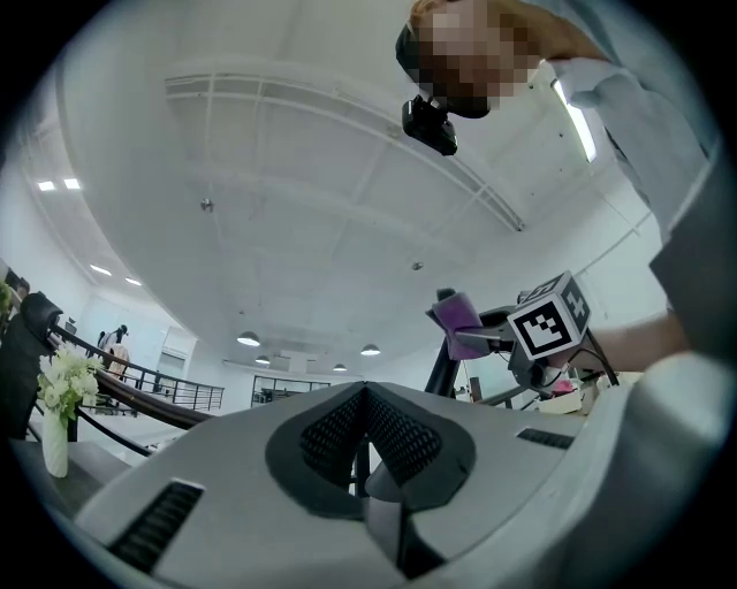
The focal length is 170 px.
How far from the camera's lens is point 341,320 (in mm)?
5185

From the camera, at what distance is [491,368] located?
13.469 feet

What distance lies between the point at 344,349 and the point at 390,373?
2.130m

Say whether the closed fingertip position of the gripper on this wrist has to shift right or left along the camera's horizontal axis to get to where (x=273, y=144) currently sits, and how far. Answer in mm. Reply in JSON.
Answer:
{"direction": "left", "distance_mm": 1200}

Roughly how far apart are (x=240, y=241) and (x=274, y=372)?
19.163 feet

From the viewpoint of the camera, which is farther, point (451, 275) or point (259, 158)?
point (451, 275)

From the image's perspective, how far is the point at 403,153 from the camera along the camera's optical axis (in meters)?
1.825

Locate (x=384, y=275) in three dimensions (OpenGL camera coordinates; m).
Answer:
(0.312, 0.420, -3.754)

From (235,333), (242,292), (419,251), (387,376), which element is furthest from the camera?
(387,376)

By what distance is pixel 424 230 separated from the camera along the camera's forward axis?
2.873m

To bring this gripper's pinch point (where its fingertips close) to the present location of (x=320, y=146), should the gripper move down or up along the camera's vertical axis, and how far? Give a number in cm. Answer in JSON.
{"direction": "up", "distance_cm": 188.3}

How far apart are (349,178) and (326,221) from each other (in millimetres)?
778

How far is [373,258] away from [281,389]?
6850 millimetres

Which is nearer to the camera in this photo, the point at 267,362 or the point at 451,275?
the point at 451,275

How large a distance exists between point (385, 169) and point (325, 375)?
7.588 m

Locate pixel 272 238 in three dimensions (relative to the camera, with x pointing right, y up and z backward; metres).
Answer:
(-1.721, 0.996, -2.771)

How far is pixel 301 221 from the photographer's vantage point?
258.6 centimetres

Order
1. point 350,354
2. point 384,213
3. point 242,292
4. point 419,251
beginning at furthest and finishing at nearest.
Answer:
point 350,354
point 242,292
point 419,251
point 384,213

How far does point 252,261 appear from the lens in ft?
10.094

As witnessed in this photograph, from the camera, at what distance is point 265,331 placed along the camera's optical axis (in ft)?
17.893

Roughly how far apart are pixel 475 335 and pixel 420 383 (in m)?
5.587

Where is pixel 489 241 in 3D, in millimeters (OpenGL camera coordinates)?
(2391, 1074, -2985)

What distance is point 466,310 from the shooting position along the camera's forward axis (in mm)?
279

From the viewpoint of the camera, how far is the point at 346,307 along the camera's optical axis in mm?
4635

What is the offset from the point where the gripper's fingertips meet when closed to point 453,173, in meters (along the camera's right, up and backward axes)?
(1.074, 1.638, -1.754)

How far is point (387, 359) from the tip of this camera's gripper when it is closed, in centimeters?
695.0

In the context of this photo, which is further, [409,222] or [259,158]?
[409,222]
